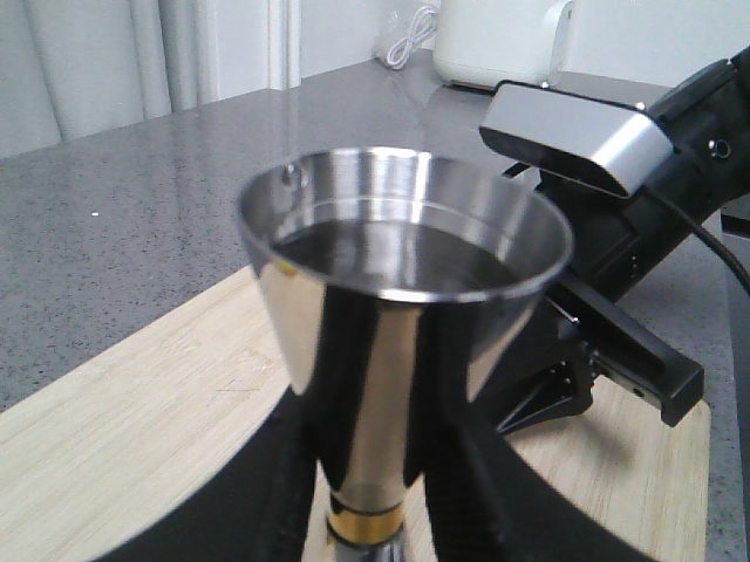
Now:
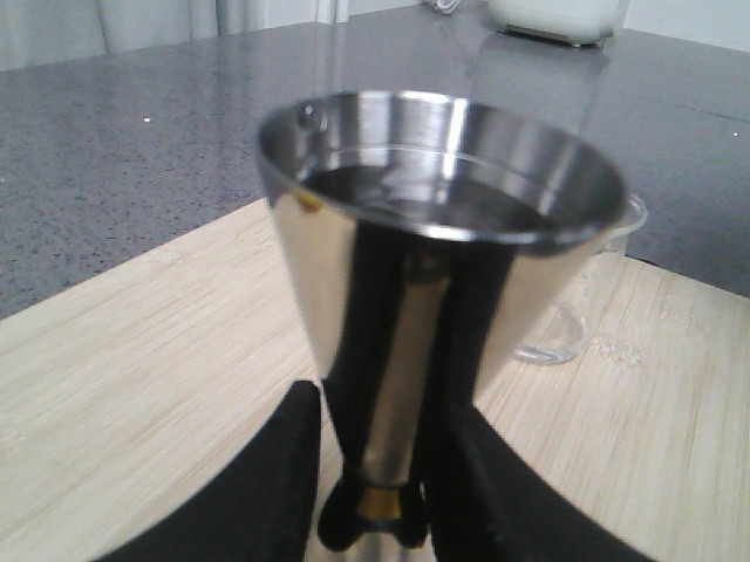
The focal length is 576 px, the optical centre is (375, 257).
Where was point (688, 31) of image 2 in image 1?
[627, 71]
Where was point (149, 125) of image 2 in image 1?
[96, 220]
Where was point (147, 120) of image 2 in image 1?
[94, 214]
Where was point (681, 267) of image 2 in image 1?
hidden
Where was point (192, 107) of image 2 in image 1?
[140, 195]
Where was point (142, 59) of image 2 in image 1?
[96, 144]
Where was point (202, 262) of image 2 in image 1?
[127, 373]
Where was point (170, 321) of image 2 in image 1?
[92, 437]
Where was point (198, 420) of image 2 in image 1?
[109, 535]
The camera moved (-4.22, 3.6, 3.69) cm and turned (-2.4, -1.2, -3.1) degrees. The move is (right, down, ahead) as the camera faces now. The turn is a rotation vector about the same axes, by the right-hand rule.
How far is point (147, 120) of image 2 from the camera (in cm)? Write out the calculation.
Match in image 1: (94, 214)
Lens distortion: small
With the camera's turn undone = (94, 214) rotated by (2.4, 1.2, 3.1) degrees = (111, 175)
Disparity in y = 175 - 120 = 55 px
Pixels from centre = 175 - 257 = -82 px
Depth = (focal length * move down - pixels from centre * move ahead) / disparity = (576 * 3.6 - (-82) * 3.69) / 55 = (2073.6 - (-302.58)) / 55 = 2376.18 / 55 = 43.2 cm
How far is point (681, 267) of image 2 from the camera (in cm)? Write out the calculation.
Match in image 1: hidden, so can't triangulate
Depth by eye ≈ 34.4 cm
